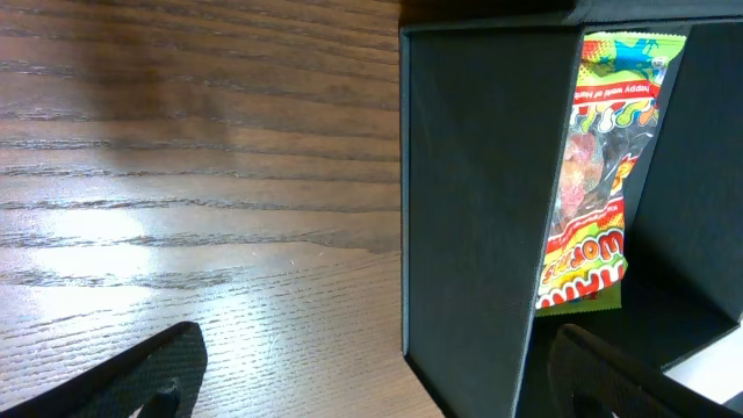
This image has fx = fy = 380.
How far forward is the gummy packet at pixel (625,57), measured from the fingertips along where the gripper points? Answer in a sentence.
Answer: Only counting the approach direction, the gummy packet at pixel (625,57) is forward of the fingertip plane by 12.6 centimeters.
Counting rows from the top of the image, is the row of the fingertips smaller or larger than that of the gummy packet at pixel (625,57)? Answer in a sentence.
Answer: The row number is larger for the fingertips.
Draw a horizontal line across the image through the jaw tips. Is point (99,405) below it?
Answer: Yes.
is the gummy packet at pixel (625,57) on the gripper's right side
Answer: Yes.
